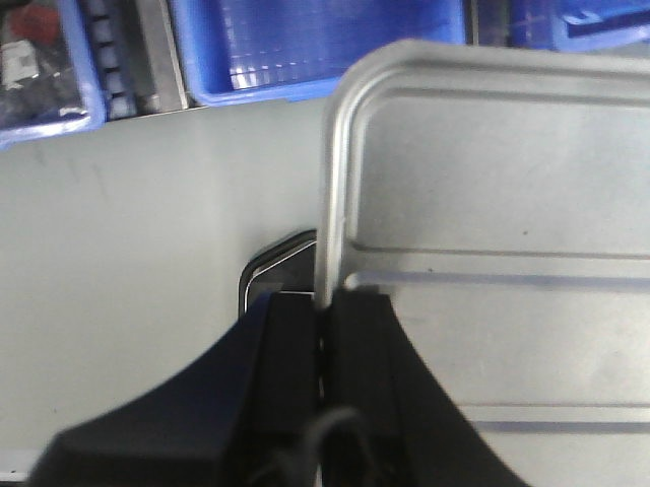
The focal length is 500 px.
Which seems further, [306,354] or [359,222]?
[359,222]

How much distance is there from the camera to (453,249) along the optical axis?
0.140 m

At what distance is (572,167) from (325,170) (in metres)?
0.066

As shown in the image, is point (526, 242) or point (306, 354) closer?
point (306, 354)

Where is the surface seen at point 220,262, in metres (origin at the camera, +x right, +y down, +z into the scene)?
(-0.196, 0.089, 1.050)

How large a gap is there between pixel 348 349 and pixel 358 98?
60mm

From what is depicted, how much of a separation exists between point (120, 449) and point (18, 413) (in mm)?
1163

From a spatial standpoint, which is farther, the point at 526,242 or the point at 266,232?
the point at 266,232

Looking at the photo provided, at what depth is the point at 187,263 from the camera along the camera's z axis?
102.4 centimetres

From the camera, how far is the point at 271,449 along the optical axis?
0.242ft

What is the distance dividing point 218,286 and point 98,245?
25.2cm

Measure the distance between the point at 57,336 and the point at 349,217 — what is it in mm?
1033

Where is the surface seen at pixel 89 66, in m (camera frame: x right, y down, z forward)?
(-0.273, -0.188, 0.613)

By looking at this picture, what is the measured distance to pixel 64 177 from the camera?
0.955 m

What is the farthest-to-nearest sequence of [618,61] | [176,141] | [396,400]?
1. [176,141]
2. [618,61]
3. [396,400]

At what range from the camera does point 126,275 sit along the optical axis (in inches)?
38.84

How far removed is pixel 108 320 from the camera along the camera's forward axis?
0.994 meters

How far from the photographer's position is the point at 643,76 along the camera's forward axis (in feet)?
0.404

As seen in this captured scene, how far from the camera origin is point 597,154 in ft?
0.436

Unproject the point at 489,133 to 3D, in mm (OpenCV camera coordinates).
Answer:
(45, -22, 129)

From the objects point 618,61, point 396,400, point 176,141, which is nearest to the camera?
point 396,400

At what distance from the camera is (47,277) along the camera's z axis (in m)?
0.979

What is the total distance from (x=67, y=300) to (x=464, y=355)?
100.1 centimetres
